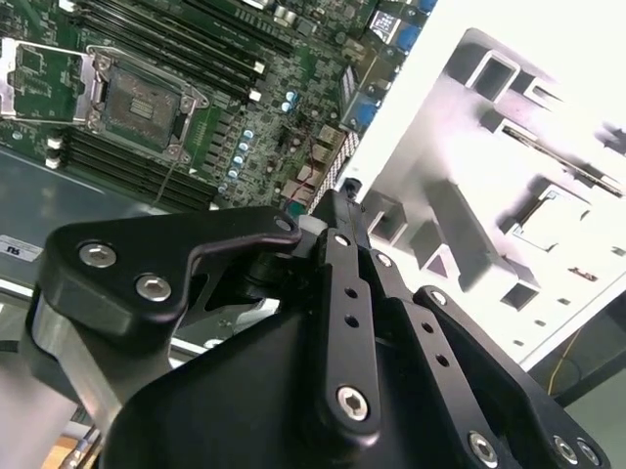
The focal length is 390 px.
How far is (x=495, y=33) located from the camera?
0.304 meters

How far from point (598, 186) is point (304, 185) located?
0.262 meters

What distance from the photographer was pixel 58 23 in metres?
0.300

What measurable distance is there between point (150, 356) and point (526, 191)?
39.1 cm

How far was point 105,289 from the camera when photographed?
67 millimetres

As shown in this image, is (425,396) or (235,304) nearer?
(425,396)

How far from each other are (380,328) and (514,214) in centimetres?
34.2

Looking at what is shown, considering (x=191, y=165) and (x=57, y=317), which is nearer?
(x=57, y=317)

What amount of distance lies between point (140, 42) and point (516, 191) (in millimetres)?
361

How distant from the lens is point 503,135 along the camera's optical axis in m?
0.323

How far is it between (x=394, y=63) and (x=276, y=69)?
0.448 ft

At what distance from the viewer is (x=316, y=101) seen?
0.325m

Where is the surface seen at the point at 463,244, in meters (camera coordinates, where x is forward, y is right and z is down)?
(0.301, 0.118, 0.010)

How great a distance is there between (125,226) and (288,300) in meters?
0.050

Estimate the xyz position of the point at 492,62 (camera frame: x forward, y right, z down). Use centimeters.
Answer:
(29.6, 14.0, -13.1)

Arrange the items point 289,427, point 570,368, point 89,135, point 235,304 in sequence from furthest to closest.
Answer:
1. point 570,368
2. point 89,135
3. point 235,304
4. point 289,427

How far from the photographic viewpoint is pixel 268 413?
64 mm

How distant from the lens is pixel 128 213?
36.5cm

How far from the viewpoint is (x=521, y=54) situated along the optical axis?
0.310 metres

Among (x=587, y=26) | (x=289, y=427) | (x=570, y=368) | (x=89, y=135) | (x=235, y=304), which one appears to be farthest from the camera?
(x=570, y=368)

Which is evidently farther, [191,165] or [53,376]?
[191,165]

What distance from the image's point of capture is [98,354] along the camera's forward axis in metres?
0.067

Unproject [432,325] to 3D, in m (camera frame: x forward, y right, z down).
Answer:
(0.098, 0.031, 0.024)
